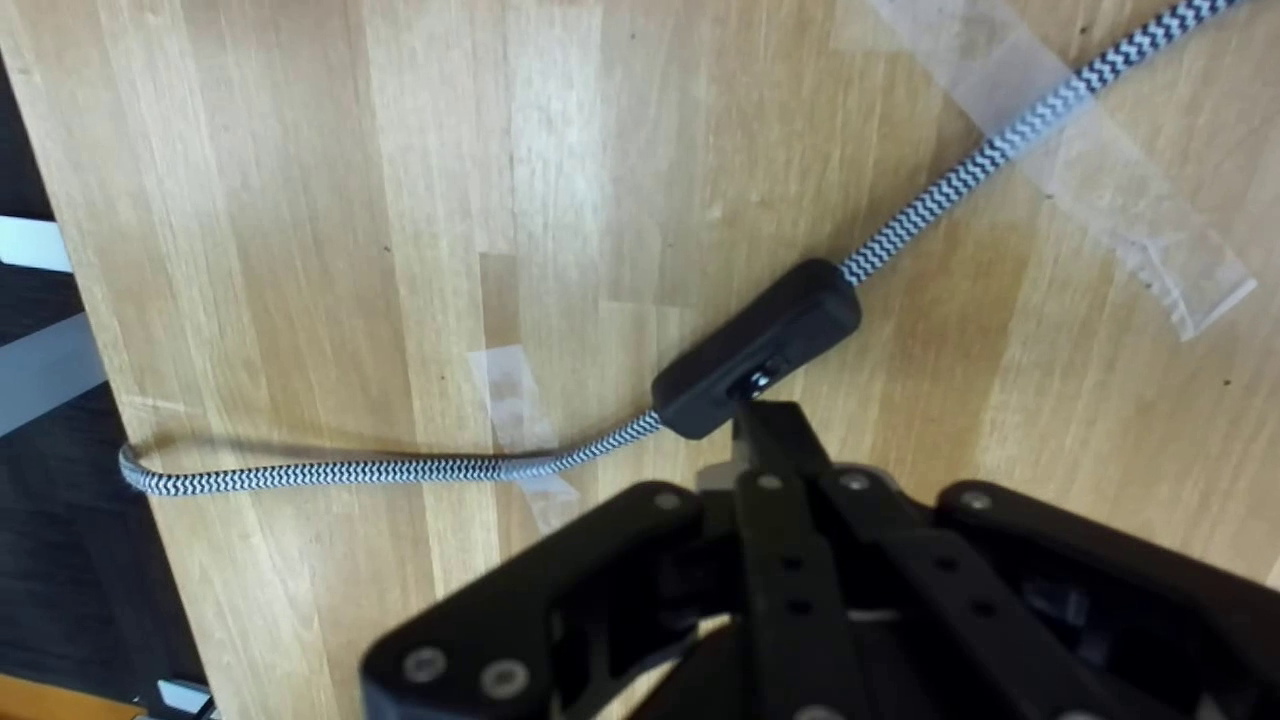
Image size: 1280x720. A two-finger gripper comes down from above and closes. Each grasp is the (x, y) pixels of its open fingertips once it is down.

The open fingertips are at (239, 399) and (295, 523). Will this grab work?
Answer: Yes

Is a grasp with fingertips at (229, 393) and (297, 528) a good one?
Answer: Yes

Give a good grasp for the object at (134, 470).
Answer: [[335, 425], [353, 503]]

